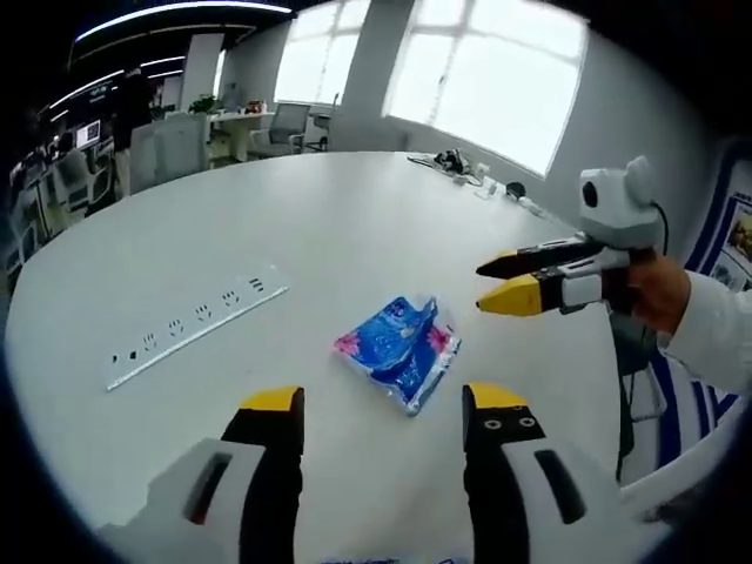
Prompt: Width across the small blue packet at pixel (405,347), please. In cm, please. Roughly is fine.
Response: I'd estimate 11 cm.

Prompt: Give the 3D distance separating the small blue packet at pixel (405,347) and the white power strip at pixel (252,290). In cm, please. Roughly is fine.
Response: Roughly 21 cm in a straight line.

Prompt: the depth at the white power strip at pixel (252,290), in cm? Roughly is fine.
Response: It's 29 cm away.

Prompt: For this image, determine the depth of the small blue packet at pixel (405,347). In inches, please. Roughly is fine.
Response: The camera is 10 in from the small blue packet at pixel (405,347).

